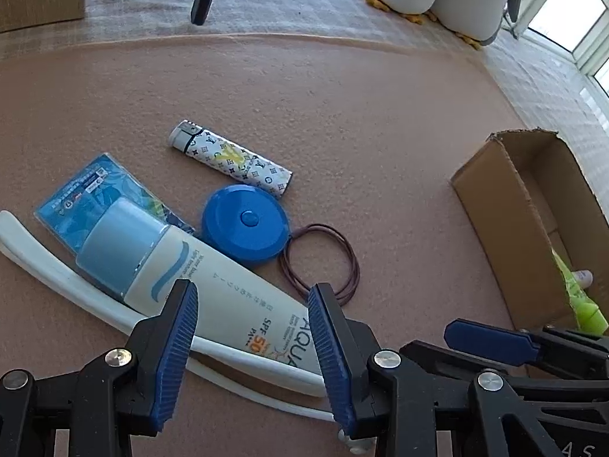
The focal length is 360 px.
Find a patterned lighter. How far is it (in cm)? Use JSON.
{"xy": [230, 160], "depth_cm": 22.2}
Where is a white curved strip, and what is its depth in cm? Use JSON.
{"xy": [59, 275], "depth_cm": 14.9}
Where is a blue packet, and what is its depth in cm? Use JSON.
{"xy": [89, 200], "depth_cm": 18.6}
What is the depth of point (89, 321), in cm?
16.2
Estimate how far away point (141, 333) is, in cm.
8.9
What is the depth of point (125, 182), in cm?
19.9
